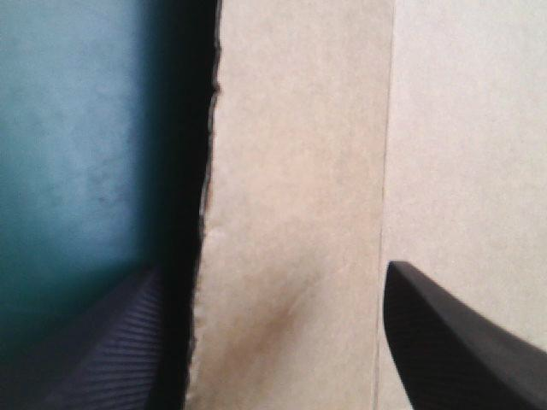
> Checking: how far is the spot at pixel (408, 66) from my camera right now?
a) 62cm
b) 26cm
c) 17cm
d) 40cm
c) 17cm
> What depth does the camera see the spot at pixel (426, 307) at?
a) 16cm
b) 9cm
b) 9cm
> What's the difference between how far the spot at pixel (454, 146) is and how far the spot at pixel (116, 117) is from the camera?
a) 8cm
b) 38cm
c) 23cm
d) 14cm
a) 8cm
> How far back from the lens is the spot at pixel (413, 377)?
a) 17cm
b) 10cm
b) 10cm
> Find the distance between the spot at pixel (458, 148) and the camera.
a) 19cm
b) 32cm
c) 54cm
a) 19cm
